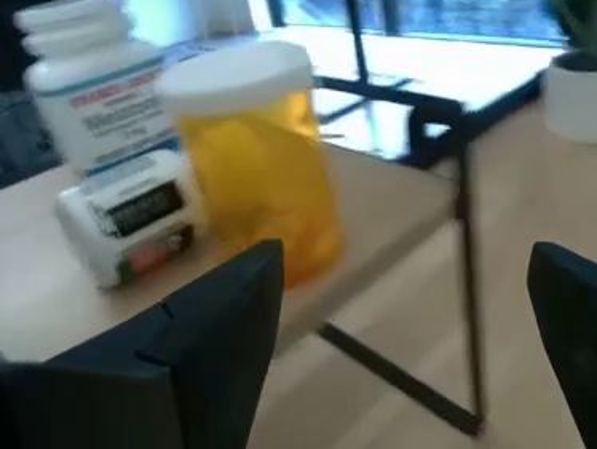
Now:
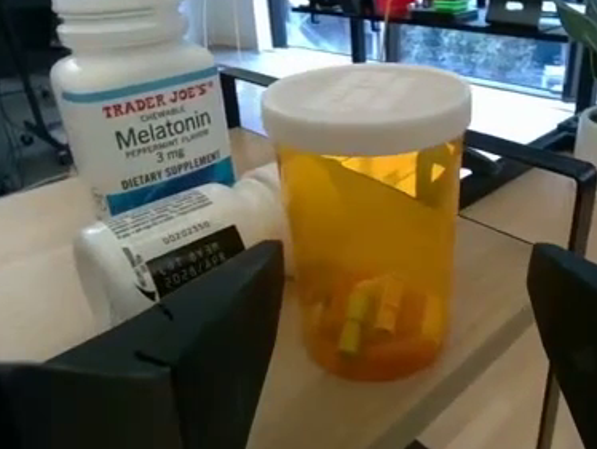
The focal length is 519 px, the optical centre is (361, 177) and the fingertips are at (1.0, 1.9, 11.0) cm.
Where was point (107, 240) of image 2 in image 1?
[76, 197]
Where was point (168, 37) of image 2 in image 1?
[115, 36]
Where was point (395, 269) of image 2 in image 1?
[290, 201]
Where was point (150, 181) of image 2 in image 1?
[120, 155]
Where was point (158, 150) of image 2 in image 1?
[124, 130]
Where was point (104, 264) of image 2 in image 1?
[75, 216]
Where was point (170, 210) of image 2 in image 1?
[125, 171]
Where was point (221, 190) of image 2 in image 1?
[165, 154]
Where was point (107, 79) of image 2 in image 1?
[70, 75]
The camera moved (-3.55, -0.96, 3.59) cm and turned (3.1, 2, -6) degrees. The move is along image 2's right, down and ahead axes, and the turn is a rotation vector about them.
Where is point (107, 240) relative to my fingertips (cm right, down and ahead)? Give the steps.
In image 1: (76, 197)
Lens distortion: small
Corrected for the turn = (76, 197) rotated by (-3.1, -2, 6) degrees = (49, 194)
Parallax in x = 49 - 107 = -58 px
Pixels from centre = 49 - 361 = -312 px
Depth = (focal length * move right - pixels from centre * move ahead) / parallax = (519 * (-3.55) - (-312) * 3.59) / (-58) = (-1842.45 - (-1120.08)) / (-58) = -722.37 / (-58) = 12.5 cm
Right of the camera = (x - centre x) * depth / focal length = (107 - 361) * 12.5 / 519 = -6.1 cm
Down from the camera = (y - centre y) * depth / focal length = (240 - 177) * 12.5 / 519 = 1.5 cm
Offset = (right, down, depth) - fingertips = (-6.1, 1.5, 12.5) - (1.0, 1.9, 11.0) = (-7.1, -0.4, 1.5) cm
Is that point where the fingertips would close? no
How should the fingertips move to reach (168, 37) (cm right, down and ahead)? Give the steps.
In image 1: (115, 36)
Lens distortion: small
Corrected for the turn = (115, 36) rotated by (-3.1, -2, 6) degrees = (111, 38)
Parallax in x = 111 - 168 = -57 px
Pixels from centre = 111 - 361 = -250 px
Depth = (focal length * move right - pixels from centre * move ahead) / parallax = (519 * (-3.55) - (-250) * 3.59) / (-57) = (-1842.45 - (-897.5)) / (-57) = -944.95 / (-57) = 16.6 cm
Right of the camera = (x - centre x) * depth / focal length = (168 - 361) * 16.6 / 519 = -6.2 cm
Down from the camera = (y - centre y) * depth / focal length = (37 - 177) * 16.6 / 519 = -4.5 cm
Offset = (right, down, depth) - fingertips = (-6.2, -4.5, 16.6) - (1.0, 1.9, 11.0) = (-7.2, -6.4, 5.6) cm
Is that point where the fingertips would close? no
